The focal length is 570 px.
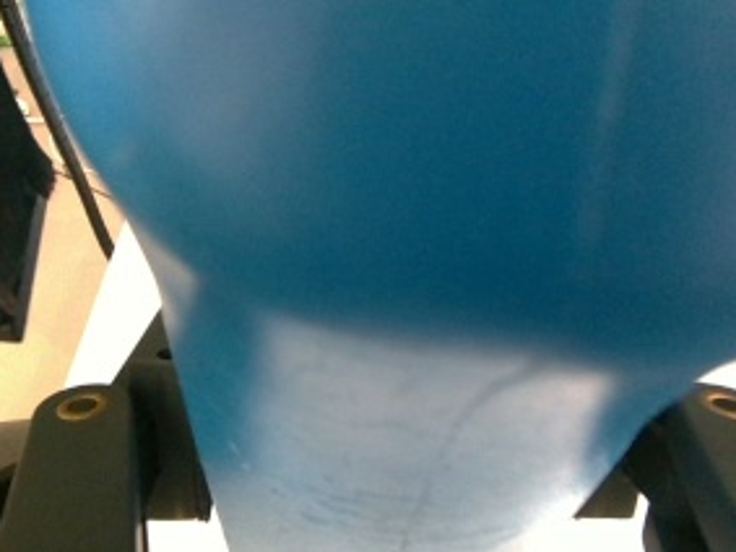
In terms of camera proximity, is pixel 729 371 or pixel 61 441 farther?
pixel 729 371

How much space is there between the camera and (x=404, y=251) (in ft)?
0.133

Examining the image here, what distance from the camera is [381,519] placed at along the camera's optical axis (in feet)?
0.231

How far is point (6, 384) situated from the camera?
1.033m

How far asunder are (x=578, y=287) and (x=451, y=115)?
16 millimetres

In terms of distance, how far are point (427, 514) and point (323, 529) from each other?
0.59 inches

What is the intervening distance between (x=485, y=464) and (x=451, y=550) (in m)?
0.025

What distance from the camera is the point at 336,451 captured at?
6.0cm

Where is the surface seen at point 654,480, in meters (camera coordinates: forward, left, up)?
(0.074, -0.035, -0.025)

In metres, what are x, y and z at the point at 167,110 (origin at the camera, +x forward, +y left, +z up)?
(0.038, 0.014, 0.011)

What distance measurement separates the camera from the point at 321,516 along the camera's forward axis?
0.072m

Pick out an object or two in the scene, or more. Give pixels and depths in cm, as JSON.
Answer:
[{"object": "blue bottle", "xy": [440, 157], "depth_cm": 3.8}]

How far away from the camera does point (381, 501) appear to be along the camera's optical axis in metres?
0.067

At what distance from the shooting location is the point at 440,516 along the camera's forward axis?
2.74 inches

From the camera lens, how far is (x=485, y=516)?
0.232 ft

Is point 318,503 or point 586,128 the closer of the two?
point 586,128

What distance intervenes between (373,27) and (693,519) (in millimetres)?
65
